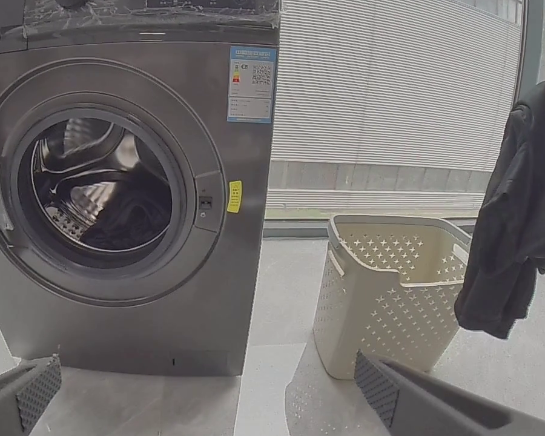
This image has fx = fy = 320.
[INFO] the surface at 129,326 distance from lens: 23 inches
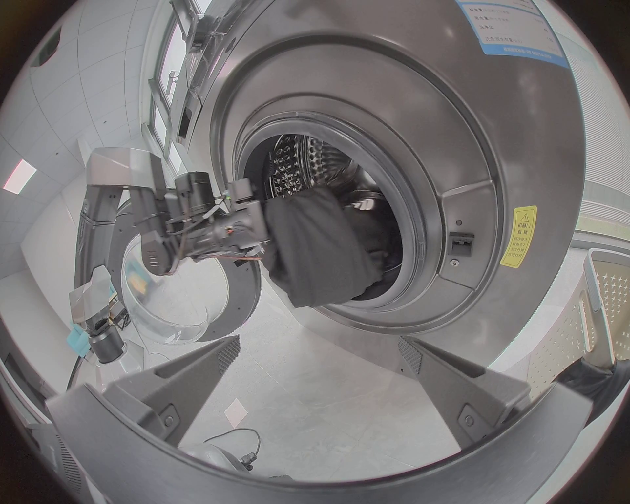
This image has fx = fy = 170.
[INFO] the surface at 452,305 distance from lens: 6 inches
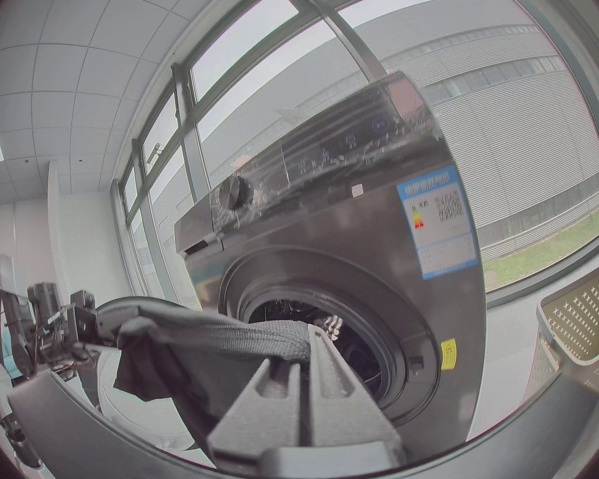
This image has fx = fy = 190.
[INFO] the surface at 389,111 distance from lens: 6 inches
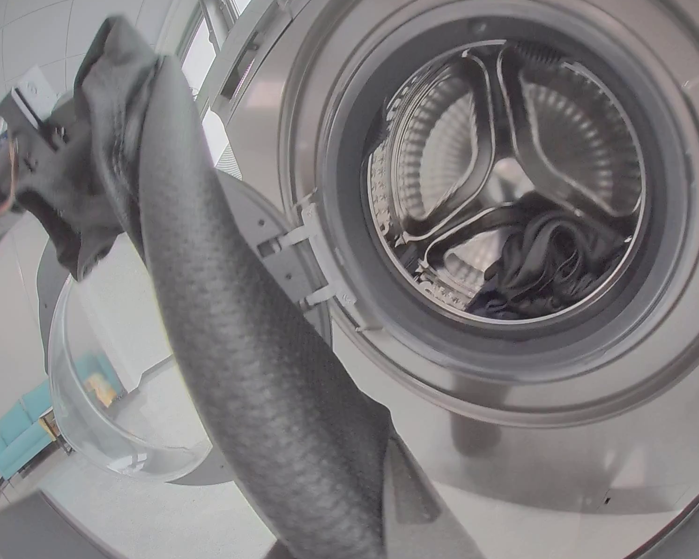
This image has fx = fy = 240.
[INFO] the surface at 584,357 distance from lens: 6 inches
